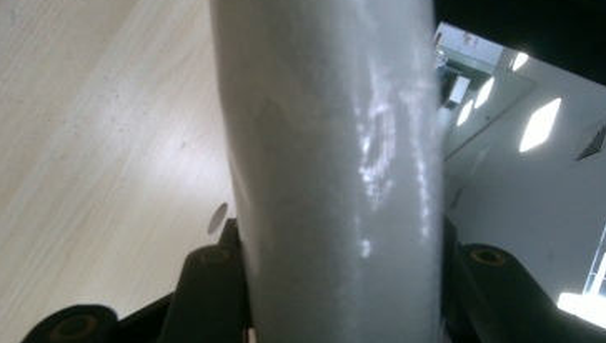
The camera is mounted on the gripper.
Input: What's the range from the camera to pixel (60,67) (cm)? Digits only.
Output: 17.6
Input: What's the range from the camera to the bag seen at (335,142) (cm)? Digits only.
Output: 6.3
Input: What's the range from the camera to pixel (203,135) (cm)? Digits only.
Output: 36.2
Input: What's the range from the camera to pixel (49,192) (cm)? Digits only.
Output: 20.3
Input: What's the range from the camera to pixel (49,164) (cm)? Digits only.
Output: 19.5
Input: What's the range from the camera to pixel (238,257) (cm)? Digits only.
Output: 7.9
